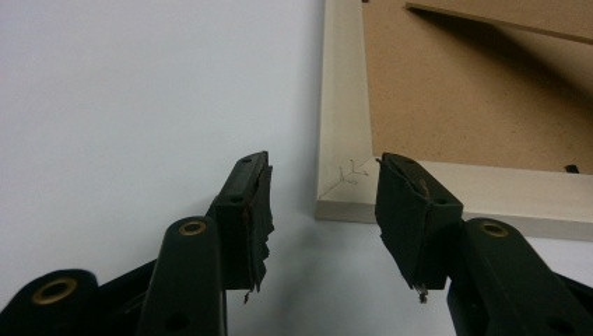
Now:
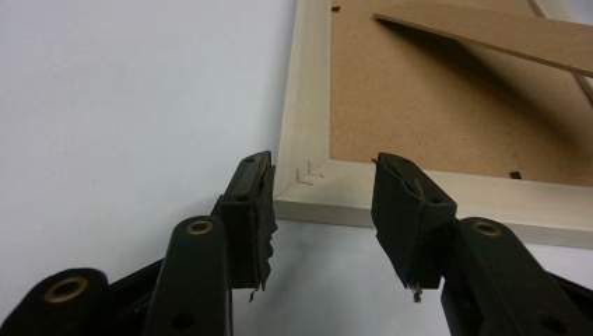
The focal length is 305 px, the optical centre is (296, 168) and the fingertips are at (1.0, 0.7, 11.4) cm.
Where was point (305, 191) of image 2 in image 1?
[350, 189]
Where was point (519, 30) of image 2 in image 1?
[571, 12]
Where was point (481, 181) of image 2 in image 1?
[535, 174]
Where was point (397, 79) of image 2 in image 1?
[434, 68]
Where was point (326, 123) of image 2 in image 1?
[366, 119]
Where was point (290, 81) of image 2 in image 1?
[326, 77]
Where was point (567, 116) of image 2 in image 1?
out of view
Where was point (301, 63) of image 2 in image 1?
[336, 57]
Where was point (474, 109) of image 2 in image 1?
[521, 100]
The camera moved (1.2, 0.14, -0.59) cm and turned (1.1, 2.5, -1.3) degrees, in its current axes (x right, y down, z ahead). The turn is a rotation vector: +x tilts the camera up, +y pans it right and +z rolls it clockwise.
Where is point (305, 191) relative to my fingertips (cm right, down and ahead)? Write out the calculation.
Same point in image 1: (350, 189)
Lens distortion: small
With the camera's turn undone = (350, 189) rotated by (-1.1, -2.5, 1.3) degrees = (336, 196)
Shift in x = 336 - 305 = 31 px
Pixels from centre = 336 - 296 = 40 px
Depth = (focal length * move right - pixels from centre * move ahead) / shift = (305 * 1.2 - 40 * (-0.59)) / 31 = (366 - (-23.6)) / 31 = 389.6 / 31 = 12.6 cm
Right of the camera = (x - centre x) * depth / focal length = (305 - 296) * 12.6 / 305 = 0.4 cm
Down from the camera = (y - centre y) * depth / focal length = (191 - 168) * 12.6 / 305 = 1.0 cm
From the fingertips = (right, down, depth) - fingertips = (0.4, 1.0, 12.6) - (1.0, 0.7, 11.4) = (-0.6, 0.3, 1.2) cm
Between the fingers? maybe
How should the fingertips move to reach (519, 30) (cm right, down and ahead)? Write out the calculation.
Same point in image 1: (571, 12)
Lens distortion: small
With the camera's turn undone = (571, 12) rotated by (-1.1, -2.5, 1.3) degrees = (549, 31)
Shift in x = 549 - 519 = 30 px
Pixels from centre = 549 - 296 = 253 px
Depth = (focal length * move right - pixels from centre * move ahead) / shift = (305 * 1.2 - 253 * (-0.59)) / 30 = (366 - (-149.27)) / 30 = 515.27 / 30 = 17.2 cm
Right of the camera ≈ 12.7 cm
Down from the camera ≈ -7.9 cm
From the fingertips = (right, down, depth) - fingertips = (12.7, -7.9, 17.2) - (1.0, 0.7, 11.4) = (11.7, -8.6, 5.8) cm
Between the fingers? no
